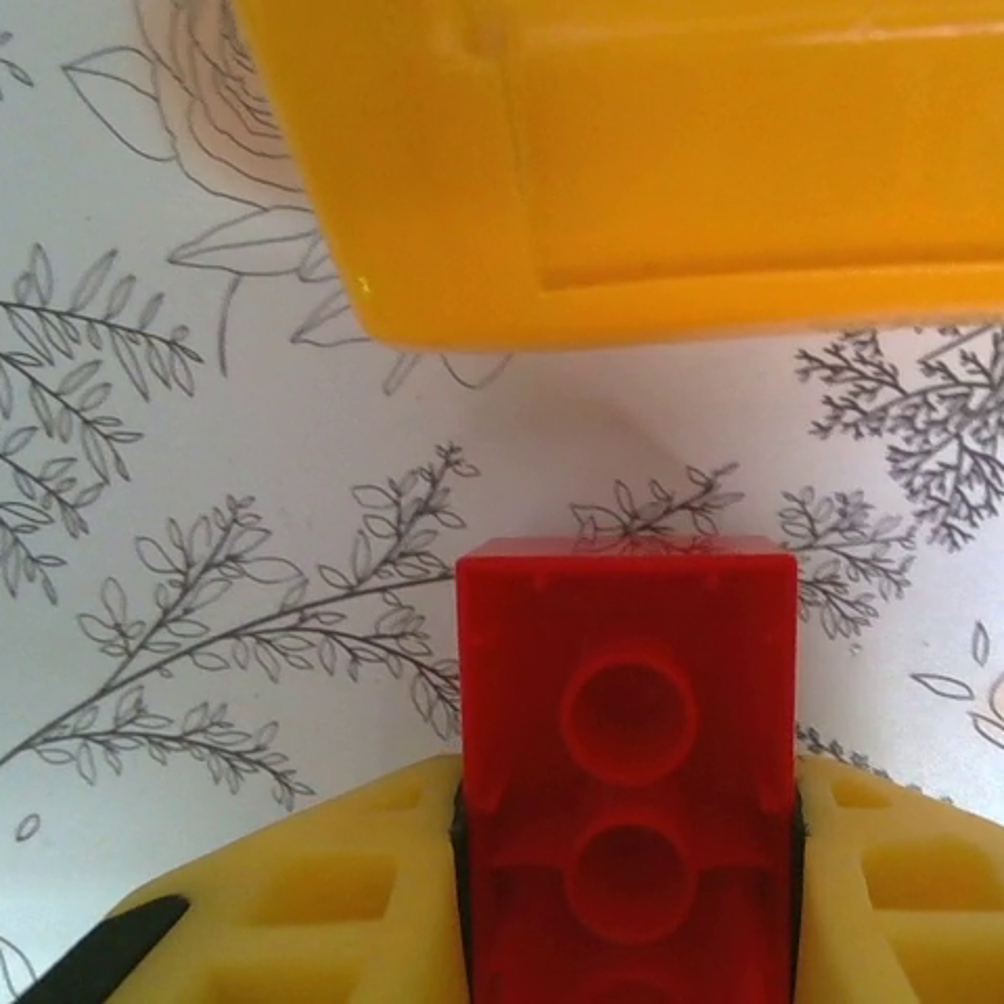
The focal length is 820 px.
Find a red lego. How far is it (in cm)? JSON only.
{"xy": [630, 668], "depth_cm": 7.7}
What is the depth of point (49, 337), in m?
0.097
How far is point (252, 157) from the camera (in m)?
0.096
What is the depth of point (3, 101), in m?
0.095
